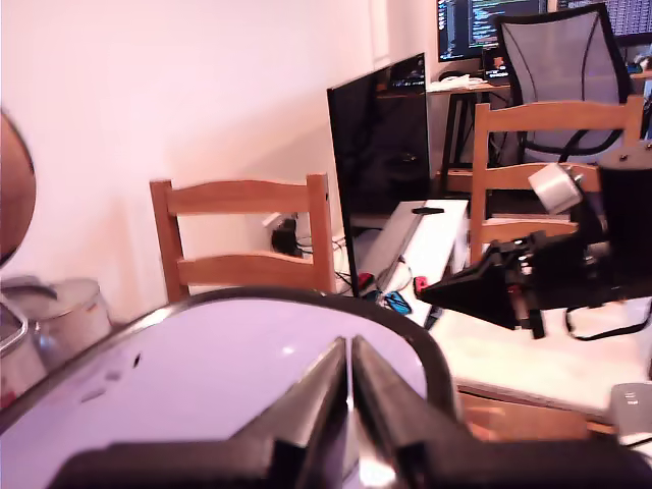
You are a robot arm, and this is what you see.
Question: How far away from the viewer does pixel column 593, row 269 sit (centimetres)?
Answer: About 34.1 centimetres.

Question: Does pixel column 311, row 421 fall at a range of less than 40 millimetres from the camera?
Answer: No.

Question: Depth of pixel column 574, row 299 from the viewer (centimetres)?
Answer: About 34.8 centimetres.

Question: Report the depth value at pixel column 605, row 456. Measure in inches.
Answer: About 2.1 inches.

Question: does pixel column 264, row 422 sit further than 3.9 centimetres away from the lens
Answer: Yes.

